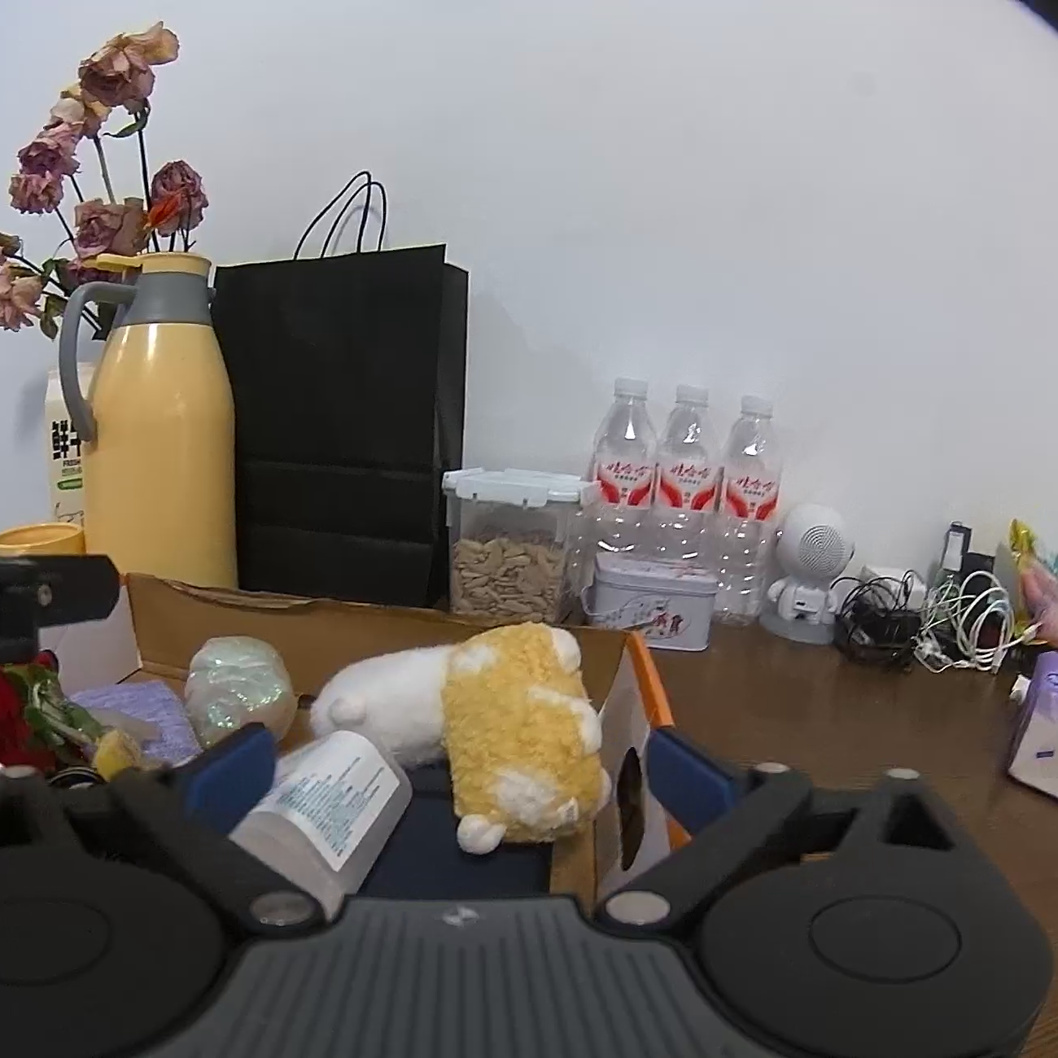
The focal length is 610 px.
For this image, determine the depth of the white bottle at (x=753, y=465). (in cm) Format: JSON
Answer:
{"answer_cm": 51.6}
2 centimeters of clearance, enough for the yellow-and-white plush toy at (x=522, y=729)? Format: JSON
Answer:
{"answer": false}
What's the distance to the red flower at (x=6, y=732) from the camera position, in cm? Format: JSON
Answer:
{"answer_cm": 17.2}
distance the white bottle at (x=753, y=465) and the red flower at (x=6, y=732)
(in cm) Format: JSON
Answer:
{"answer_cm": 58.4}
